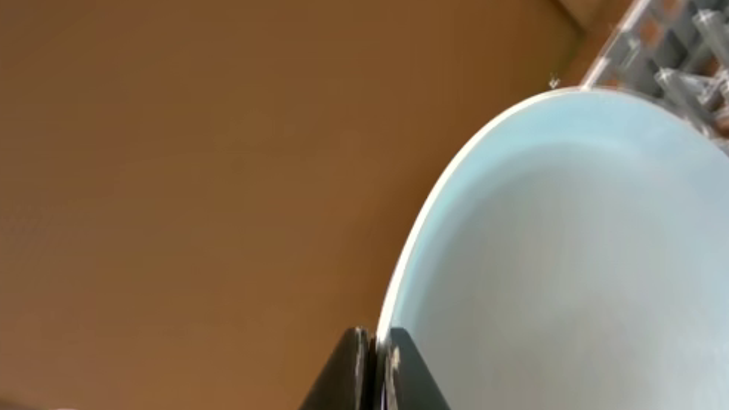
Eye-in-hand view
The camera depth at the surface at <429, 388> is 69 millimetres.
The pale blue dish at <601, 283> sits 137 millimetres from the camera.
The depth of the surface at <382, 144> is 548 millimetres.
